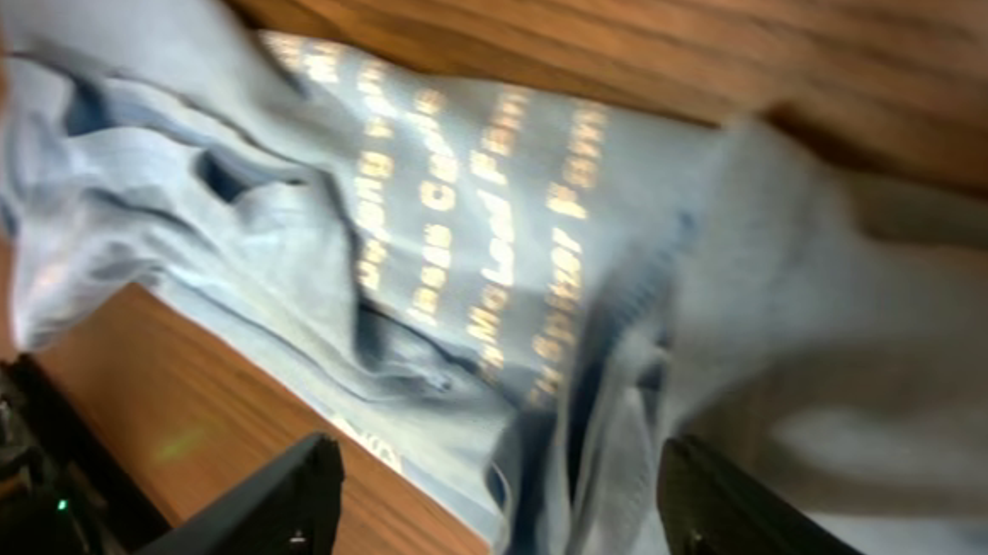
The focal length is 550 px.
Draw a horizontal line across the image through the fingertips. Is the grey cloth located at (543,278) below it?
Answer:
No
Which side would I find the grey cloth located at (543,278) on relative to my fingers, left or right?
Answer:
Right
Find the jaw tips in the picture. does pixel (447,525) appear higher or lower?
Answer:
Lower
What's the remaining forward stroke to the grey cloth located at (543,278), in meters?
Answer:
0.057 meters
